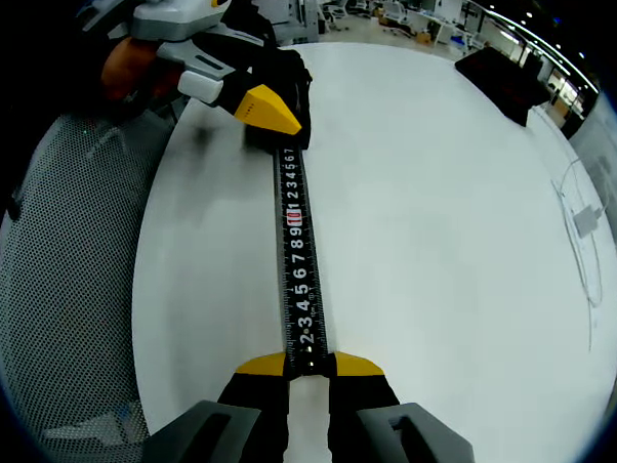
[request] Which is closer: pixel <223, 158>, pixel <357, 81>?
[reply] Pixel <223, 158>.
[request] Estimate how far from the lens pixel <482, 289> is.
[reply] 13.3 cm.
[request] Does pixel <369, 257> sit beyond the 30 cm mark from the camera?
[reply] No.
[request] Would pixel <426, 250> be more than 34 cm from the camera in this shot?
[reply] No.
[request] Give me the range from the camera to pixel <417, 188>.
[reply] 17.2 cm.
[request] Is pixel <371, 318> more distant from the camera than 5 cm?
[reply] Yes.
